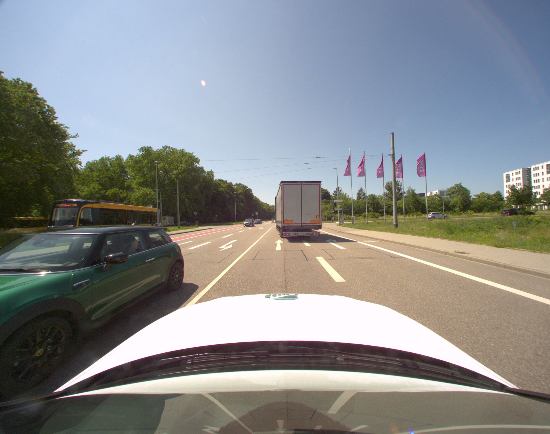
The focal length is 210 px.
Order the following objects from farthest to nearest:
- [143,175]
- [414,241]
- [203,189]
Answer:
[203,189] → [143,175] → [414,241]

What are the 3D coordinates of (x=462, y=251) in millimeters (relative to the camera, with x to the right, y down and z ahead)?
(6707, 1285, 7515)

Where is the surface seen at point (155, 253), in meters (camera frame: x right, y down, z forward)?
(-2.27, 0.69, 3.78)

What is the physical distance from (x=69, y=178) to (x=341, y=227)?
1747 inches

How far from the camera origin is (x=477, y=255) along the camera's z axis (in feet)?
22.5

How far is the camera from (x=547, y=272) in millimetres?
4834

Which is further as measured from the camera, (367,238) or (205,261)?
(367,238)

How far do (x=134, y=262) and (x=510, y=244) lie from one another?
1244 cm

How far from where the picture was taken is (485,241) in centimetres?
908

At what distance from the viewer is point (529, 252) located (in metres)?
6.90

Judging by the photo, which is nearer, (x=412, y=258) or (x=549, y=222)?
(x=412, y=258)

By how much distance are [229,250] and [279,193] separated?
5.71m

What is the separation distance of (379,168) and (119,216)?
125 feet

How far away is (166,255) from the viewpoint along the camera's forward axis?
4042 mm

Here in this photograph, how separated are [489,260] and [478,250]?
5.66 ft

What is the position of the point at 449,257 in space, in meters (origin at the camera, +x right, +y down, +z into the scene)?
(5.85, 1.41, 7.04)

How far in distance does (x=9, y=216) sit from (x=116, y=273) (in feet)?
126

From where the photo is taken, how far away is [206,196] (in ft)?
220

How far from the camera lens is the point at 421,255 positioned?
7.44 m

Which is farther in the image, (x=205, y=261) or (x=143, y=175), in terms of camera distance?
(x=143, y=175)

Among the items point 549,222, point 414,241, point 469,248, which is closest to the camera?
point 469,248

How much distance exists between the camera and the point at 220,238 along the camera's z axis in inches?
609

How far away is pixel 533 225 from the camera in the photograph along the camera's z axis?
29107 mm
